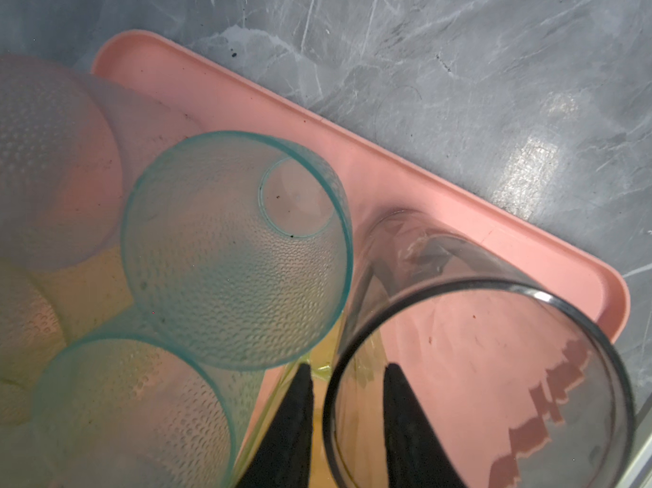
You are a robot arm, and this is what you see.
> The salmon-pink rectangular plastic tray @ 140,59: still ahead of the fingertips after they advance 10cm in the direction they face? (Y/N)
Y
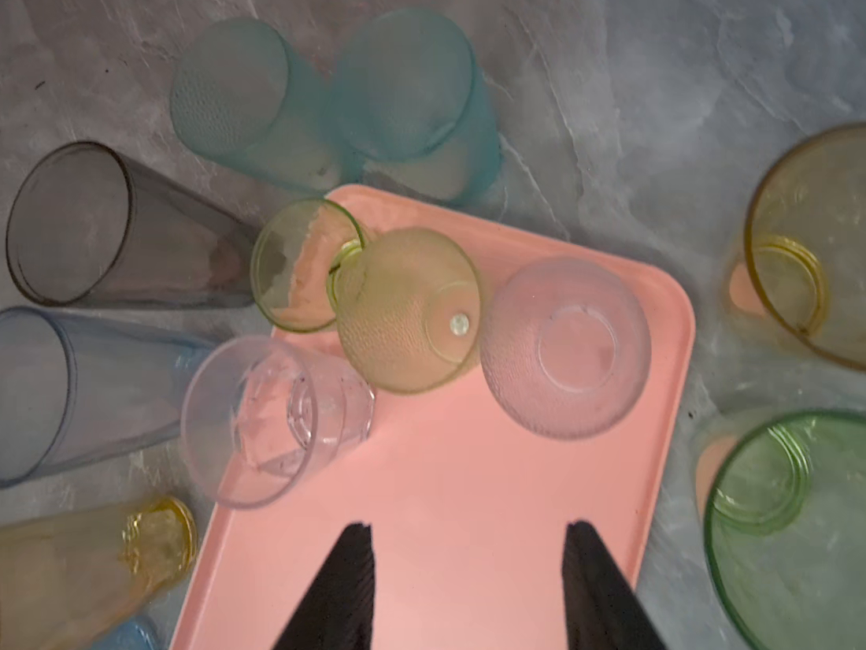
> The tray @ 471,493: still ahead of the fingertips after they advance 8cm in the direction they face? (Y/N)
Y
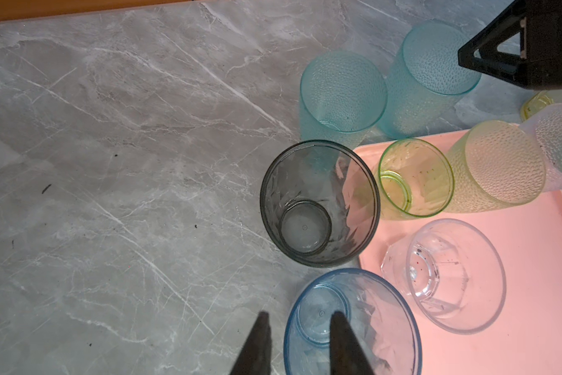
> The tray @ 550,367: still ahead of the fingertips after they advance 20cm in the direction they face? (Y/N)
N
